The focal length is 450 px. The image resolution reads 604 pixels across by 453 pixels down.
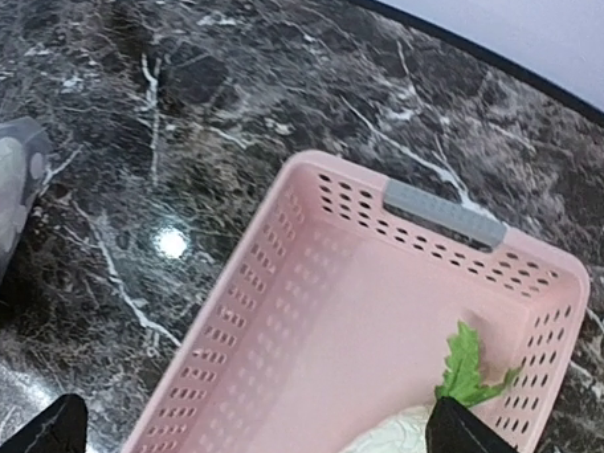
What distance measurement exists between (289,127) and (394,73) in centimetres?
11.3

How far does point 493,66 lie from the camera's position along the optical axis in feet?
1.30

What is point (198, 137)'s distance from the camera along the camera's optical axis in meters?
0.40

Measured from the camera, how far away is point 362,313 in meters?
0.33

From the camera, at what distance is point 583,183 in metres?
0.35

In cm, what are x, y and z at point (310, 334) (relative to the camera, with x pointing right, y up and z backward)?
(0.7, -7.9, -32.9)

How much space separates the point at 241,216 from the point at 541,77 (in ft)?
1.07

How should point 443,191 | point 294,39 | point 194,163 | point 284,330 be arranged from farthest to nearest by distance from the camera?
point 294,39 > point 194,163 > point 443,191 > point 284,330

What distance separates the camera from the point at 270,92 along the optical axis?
0.41 meters

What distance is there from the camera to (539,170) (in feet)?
1.17

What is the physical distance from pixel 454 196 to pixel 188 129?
0.806ft

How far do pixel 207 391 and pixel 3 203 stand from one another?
25.2 centimetres

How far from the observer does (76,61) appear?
46.5 centimetres

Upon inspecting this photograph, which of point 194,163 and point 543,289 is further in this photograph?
point 194,163

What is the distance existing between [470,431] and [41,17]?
0.67 metres

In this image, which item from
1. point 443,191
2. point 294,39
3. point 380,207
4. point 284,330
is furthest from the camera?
point 294,39

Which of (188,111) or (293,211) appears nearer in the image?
(293,211)

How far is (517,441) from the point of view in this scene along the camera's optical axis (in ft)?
0.75

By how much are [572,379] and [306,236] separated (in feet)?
0.79

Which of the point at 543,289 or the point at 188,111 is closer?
the point at 543,289

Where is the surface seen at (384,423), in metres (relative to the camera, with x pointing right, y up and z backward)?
(0.055, -0.126, -0.270)

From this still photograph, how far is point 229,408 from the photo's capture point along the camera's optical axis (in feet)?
1.04

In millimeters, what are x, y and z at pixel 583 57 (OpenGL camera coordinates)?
(265, 149, -346)
